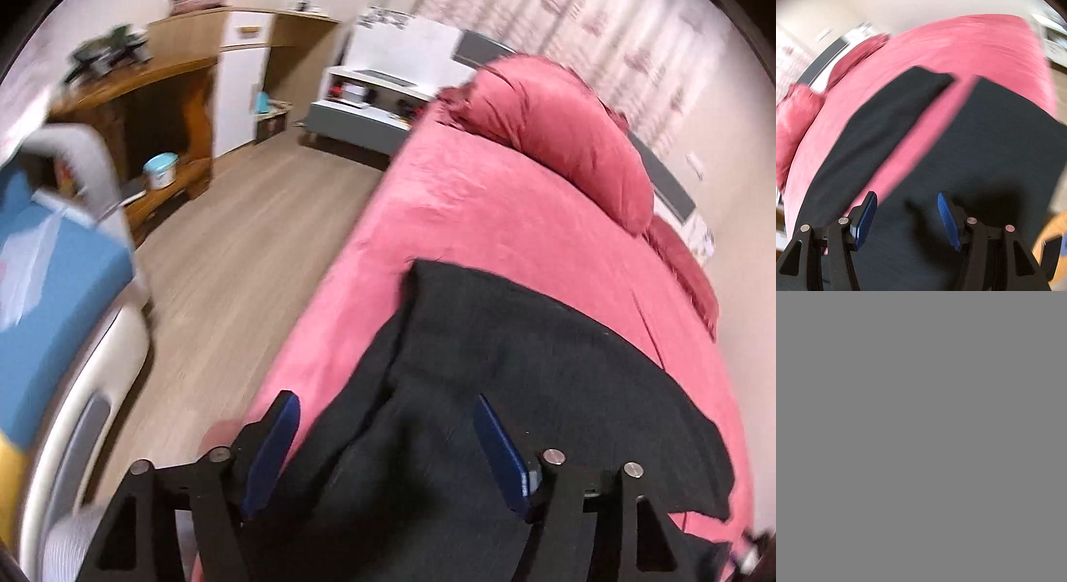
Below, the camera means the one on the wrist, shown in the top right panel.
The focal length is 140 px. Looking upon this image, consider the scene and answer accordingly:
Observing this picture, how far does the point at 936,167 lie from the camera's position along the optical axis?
173 mm

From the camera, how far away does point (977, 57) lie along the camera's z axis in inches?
10.67

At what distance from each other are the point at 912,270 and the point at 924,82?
32.4 centimetres

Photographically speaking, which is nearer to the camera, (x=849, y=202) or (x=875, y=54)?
(x=849, y=202)

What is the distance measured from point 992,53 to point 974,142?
0.901ft

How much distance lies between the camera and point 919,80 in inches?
10.98

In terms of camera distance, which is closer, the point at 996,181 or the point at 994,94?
the point at 996,181

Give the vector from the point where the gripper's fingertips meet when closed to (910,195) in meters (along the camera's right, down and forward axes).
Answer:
(-0.002, 0.018, 0.044)

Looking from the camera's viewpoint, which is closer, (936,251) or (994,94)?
(936,251)

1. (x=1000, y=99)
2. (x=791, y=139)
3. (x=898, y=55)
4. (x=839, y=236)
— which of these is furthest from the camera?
(x=791, y=139)

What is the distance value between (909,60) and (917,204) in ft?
1.319

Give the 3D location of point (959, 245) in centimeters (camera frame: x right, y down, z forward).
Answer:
(2.4, 5.6, 6.2)

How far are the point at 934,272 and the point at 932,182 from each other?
113 millimetres

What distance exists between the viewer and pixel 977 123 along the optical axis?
18.2 centimetres

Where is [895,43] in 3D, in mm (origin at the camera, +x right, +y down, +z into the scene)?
(-121, -554, 591)

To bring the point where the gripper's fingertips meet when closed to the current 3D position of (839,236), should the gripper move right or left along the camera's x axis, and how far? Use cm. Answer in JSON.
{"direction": "left", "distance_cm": 3.3}

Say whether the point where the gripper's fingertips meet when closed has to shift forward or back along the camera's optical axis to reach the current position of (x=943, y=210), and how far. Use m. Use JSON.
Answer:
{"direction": "back", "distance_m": 0.025}

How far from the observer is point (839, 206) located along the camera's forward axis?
21.1cm

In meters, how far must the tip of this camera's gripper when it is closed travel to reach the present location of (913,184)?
0.049

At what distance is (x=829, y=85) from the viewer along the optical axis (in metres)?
0.925

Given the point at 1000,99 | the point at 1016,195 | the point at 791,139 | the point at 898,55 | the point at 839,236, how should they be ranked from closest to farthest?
the point at 839,236 < the point at 1016,195 < the point at 1000,99 < the point at 898,55 < the point at 791,139

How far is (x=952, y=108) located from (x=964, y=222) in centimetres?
17.6

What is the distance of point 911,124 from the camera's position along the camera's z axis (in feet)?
0.763

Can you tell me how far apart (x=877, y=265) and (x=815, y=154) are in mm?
459

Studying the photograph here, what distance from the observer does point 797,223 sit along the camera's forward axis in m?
0.257

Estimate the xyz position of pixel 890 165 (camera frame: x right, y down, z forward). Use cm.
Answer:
(-4.7, 3.0, 20.9)

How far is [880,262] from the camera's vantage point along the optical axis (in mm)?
138
